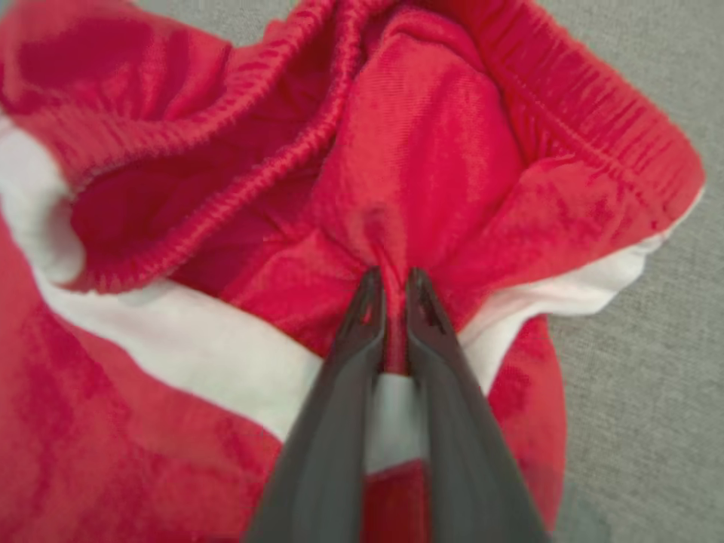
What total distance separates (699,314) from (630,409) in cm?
3.2

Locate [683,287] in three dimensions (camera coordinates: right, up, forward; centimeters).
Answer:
(8.5, -0.4, 9.1)

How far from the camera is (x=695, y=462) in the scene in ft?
0.268

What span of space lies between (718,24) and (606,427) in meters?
0.143

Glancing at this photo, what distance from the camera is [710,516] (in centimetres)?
7.9

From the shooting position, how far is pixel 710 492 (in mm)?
80

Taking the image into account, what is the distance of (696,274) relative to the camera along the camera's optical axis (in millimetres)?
91

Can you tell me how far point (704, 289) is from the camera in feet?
0.296

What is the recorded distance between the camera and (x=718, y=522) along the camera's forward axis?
0.079 metres

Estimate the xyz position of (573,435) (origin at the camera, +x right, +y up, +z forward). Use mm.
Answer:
(51, -39, 85)

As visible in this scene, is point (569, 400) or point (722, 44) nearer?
point (569, 400)

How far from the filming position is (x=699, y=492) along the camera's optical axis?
0.264ft

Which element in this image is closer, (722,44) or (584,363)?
(584,363)

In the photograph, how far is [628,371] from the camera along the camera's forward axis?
0.087m

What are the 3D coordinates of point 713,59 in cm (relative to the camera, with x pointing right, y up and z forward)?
(11.6, 7.0, 10.8)

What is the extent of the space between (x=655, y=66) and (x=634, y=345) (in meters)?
0.090

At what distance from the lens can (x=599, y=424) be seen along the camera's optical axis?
8.5 centimetres

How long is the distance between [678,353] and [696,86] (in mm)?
86

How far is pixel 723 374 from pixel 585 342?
0.036m

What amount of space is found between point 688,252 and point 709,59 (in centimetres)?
7.1
